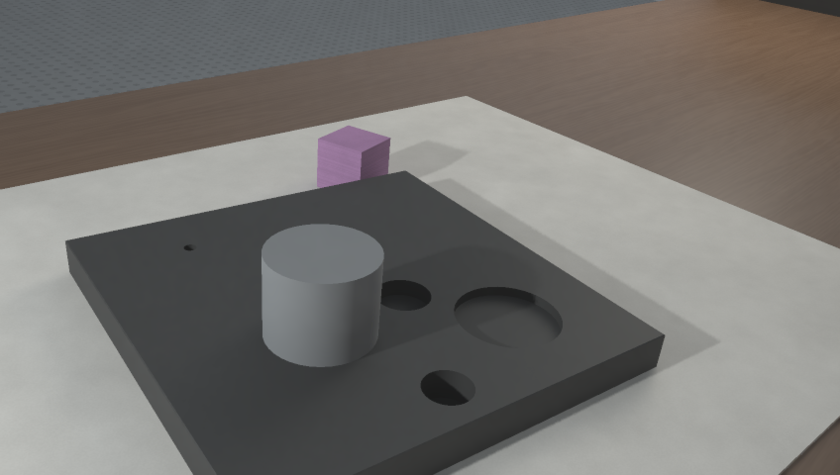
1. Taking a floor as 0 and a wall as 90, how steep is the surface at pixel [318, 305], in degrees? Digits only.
90
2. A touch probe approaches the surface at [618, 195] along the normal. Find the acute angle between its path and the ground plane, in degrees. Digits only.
90
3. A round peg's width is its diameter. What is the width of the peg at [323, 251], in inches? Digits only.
2.0
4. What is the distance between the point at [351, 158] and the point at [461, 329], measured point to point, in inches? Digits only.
7.2
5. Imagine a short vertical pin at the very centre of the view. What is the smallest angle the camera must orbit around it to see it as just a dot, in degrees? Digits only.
62
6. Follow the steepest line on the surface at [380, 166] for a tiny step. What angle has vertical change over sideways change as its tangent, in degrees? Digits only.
90
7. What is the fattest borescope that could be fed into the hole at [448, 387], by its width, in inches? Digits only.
0.9
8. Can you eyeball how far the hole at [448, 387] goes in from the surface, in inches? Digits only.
0.6
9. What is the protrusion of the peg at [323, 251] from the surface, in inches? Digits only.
1.6
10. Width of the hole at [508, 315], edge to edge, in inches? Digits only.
2.1
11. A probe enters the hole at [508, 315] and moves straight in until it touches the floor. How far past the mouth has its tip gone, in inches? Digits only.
0.2
